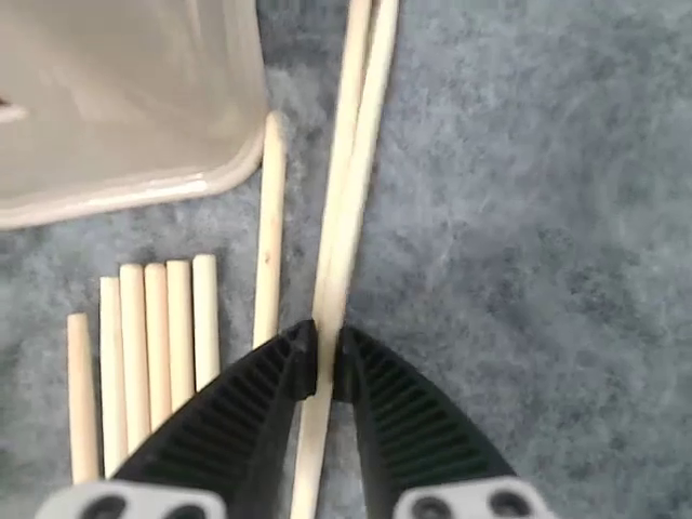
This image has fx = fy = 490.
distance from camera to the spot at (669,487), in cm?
Looks like 12.6 cm.
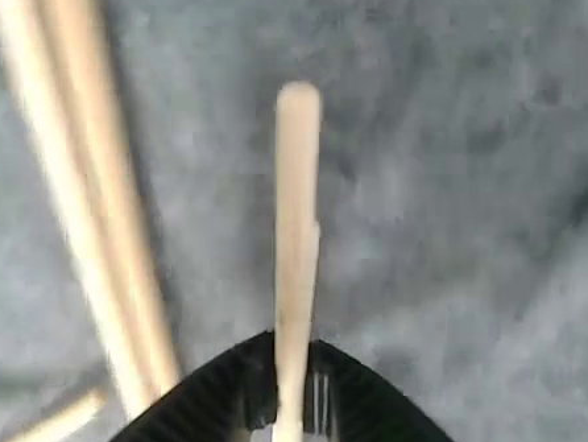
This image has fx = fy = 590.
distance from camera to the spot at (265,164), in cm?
Looks like 10.0 cm.
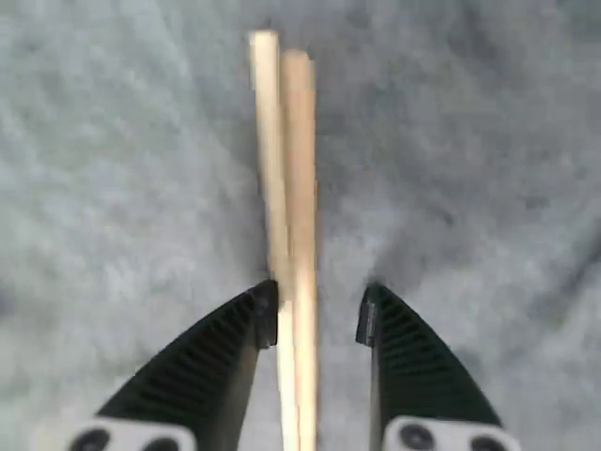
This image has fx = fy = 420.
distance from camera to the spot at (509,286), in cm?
Looks like 11.8 cm.
